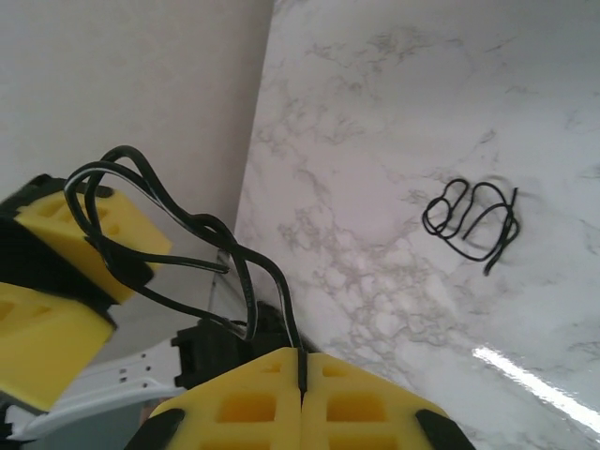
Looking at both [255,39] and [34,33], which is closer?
[34,33]

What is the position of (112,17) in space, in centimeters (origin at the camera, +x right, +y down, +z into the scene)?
(-29.4, -32.9, 57.3)

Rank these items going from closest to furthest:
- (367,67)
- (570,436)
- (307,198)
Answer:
(570,436), (367,67), (307,198)

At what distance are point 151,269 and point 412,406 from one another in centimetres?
10.3

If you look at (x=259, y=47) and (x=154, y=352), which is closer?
(x=154, y=352)

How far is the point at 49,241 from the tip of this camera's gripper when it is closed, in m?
0.115

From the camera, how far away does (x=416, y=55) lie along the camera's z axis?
1.183ft

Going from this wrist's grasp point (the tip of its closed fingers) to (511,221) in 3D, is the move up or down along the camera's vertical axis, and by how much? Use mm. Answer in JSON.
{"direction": "up", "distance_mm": 40}

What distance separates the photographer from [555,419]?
242 millimetres

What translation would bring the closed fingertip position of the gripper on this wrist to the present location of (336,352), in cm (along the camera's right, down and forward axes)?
(4.2, 11.1, 34.2)

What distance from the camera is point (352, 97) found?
17.32 inches

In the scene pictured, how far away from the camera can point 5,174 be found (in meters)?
0.552

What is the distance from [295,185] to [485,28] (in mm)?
302

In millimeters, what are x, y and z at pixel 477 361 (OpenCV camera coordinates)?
(140, 105, 289)

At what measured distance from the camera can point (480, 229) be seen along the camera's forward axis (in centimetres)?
29.4

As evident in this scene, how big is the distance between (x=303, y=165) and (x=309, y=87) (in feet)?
0.363

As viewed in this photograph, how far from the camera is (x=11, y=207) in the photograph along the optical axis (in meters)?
0.152

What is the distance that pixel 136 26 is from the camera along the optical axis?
1.943 feet

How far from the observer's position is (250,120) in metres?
0.730

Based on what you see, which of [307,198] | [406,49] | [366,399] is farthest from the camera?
[307,198]

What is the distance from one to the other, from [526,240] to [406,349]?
0.489 feet

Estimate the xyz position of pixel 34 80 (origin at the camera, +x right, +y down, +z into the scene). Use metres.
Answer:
(-0.393, -0.219, 0.542)

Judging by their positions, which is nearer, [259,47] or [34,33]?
[34,33]

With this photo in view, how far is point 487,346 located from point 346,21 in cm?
40.0

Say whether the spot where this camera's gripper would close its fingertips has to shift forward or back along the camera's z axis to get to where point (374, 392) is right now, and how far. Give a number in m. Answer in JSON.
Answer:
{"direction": "back", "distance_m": 0.023}

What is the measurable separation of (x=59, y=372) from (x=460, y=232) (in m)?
0.288

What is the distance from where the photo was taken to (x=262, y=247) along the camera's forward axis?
24.03 inches
